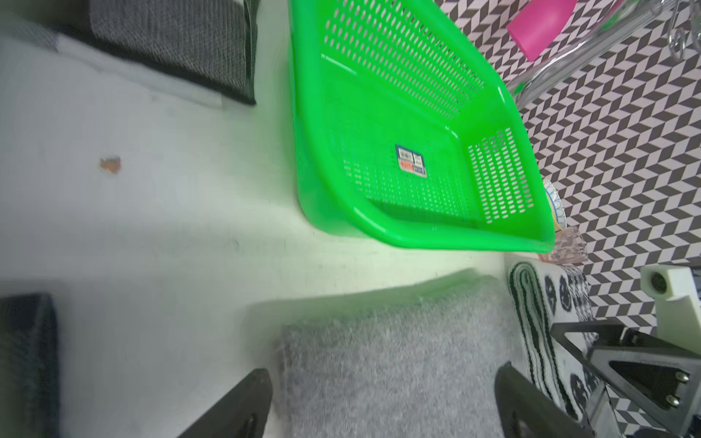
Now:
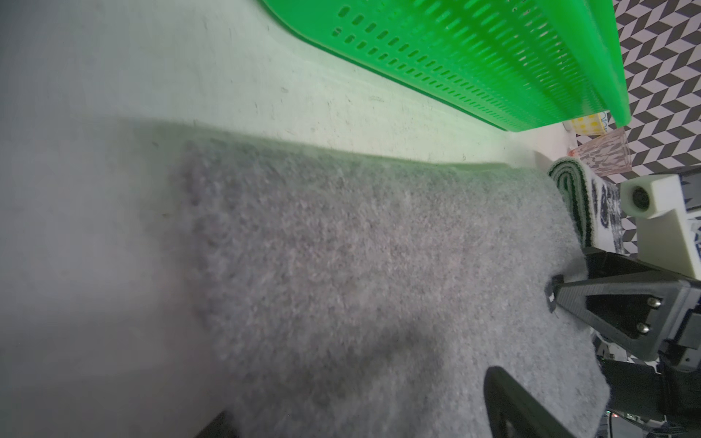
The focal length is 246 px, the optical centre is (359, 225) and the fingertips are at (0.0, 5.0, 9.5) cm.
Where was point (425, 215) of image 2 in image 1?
[398, 341]
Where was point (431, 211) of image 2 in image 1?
[402, 338]
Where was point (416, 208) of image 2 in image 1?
[392, 338]
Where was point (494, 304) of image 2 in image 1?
[449, 394]
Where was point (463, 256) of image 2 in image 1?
[424, 363]
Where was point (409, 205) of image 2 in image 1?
[388, 338]
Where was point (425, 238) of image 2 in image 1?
[398, 357]
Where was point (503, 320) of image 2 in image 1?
[457, 405]
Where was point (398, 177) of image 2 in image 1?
[382, 320]
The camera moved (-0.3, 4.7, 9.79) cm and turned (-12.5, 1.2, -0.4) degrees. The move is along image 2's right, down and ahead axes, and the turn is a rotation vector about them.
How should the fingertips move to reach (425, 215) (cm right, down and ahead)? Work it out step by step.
In image 1: (398, 341)
Lens distortion: small, but non-square pixels can throw off triangulation
Depth by eye ≈ 11.9 cm
Right of the camera = (x - centre x) · depth / focal length = (425 - 359) · 11.9 / 246 = 3.2 cm
Down from the camera = (y - centre y) · depth / focal length = (215 - 225) · 11.9 / 246 = -0.5 cm
From the fingertips = (right, down, depth) - fingertips = (3.2, -0.5, 11.9) - (0.0, 5.0, 9.5) = (3.2, -5.5, 2.4) cm
If I closed now, would that point be between the fingertips? no
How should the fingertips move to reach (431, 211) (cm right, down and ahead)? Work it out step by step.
In image 1: (402, 338)
Lens distortion: small, but non-square pixels can throw off triangulation
Depth by eye ≈ 12.2 cm
Right of the camera = (x - centre x) · depth / focal length = (431 - 359) · 12.2 / 246 = 3.6 cm
Down from the camera = (y - centre y) · depth / focal length = (211 - 225) · 12.2 / 246 = -0.7 cm
From the fingertips = (right, down, depth) - fingertips = (3.6, -0.7, 12.2) - (0.0, 5.0, 9.5) = (3.6, -5.7, 2.7) cm
If I closed now, would that point be between the fingertips? no
